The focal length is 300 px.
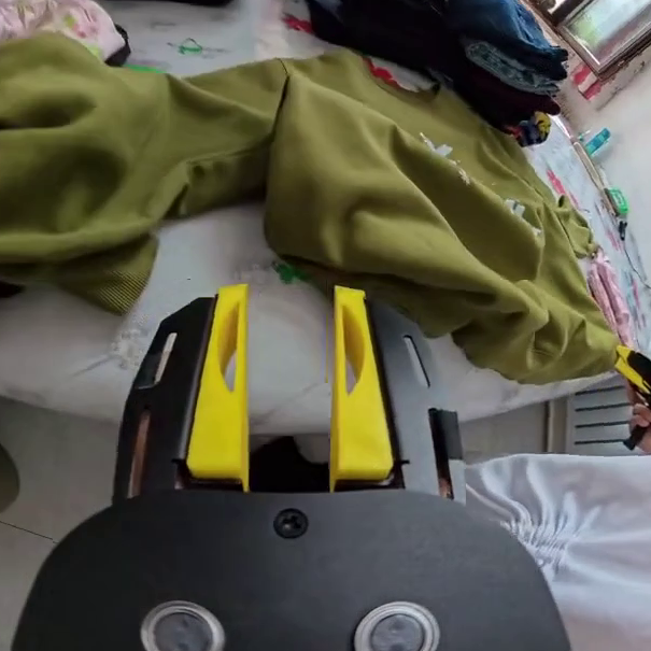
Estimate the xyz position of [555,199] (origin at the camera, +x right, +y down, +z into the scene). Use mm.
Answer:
(794, -393, 801)

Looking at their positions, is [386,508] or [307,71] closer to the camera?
[386,508]

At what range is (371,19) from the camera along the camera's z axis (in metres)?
0.44

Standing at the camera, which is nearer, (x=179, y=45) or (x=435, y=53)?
(x=179, y=45)

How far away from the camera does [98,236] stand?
6.79 inches

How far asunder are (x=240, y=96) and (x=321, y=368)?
14.66 inches

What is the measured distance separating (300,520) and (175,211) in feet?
1.00

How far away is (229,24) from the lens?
381 millimetres

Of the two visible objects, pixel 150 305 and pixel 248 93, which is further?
pixel 248 93

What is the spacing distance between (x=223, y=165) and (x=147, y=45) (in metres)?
0.33

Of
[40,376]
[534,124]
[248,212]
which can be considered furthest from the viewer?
[534,124]

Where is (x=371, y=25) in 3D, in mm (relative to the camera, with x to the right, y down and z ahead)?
(122, -650, 452)

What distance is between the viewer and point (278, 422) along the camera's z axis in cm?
28.9

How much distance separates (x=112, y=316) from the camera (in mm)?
227

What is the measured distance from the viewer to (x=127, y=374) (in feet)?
0.74

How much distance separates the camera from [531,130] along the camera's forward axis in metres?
0.68

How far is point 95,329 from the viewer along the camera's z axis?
0.715 ft

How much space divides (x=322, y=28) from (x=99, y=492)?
5.143 feet

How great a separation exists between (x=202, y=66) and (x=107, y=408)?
49.1 centimetres

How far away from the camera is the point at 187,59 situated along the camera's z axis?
32.1 centimetres

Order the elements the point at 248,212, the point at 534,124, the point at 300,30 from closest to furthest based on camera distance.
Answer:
1. the point at 248,212
2. the point at 300,30
3. the point at 534,124

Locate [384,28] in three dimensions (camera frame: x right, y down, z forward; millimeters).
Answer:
(153, -652, 462)

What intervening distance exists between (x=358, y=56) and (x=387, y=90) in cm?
9.9
